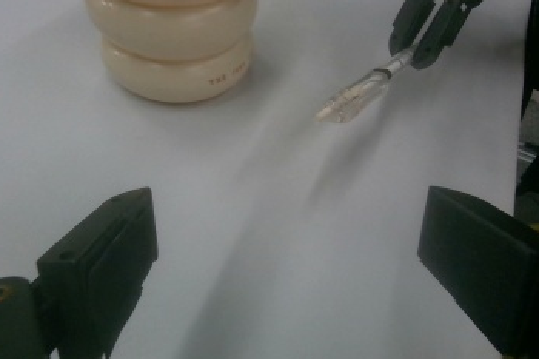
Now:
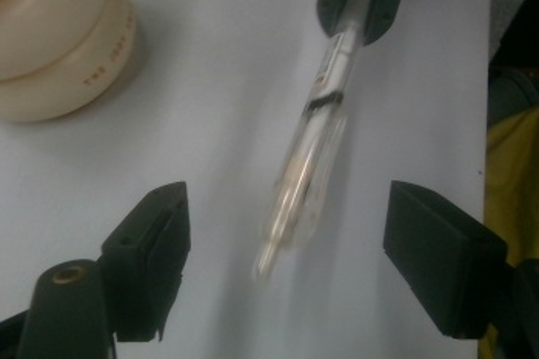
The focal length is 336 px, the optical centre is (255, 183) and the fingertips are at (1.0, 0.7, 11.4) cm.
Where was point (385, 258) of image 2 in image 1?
[421, 267]
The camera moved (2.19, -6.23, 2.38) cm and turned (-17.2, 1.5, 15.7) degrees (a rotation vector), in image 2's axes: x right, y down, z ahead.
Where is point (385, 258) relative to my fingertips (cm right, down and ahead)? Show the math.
In image 1: (421, 267)
Lens distortion: small
Corrected for the turn = (421, 267) rotated by (17.2, -1.5, -15.7) degrees = (411, 120)
Parallax in y = 120 - 258 = -138 px
Pixels from centre = 120 - 183 = -63 px
Depth = (focal length * move down - pixels from centre * move ahead) / parallax = (336 * (-6.23) - (-63) * 2.38) / (-138) = (-2093.28 - (-149.94)) / (-138) = -1943.34 / (-138) = 14.1 cm
Right of the camera = (x - centre x) * depth / focal length = (385 - 255) * 14.1 / 336 = 5.5 cm
Down from the camera = (y - centre y) * depth / focal length = (258 - 183) * 14.1 / 336 = 3.1 cm
Offset = (right, down, depth) - fingertips = (5.5, 3.1, 14.1) - (1.0, 0.7, 11.4) = (4.5, 2.4, 2.7) cm
Is that point where the fingertips would close? no
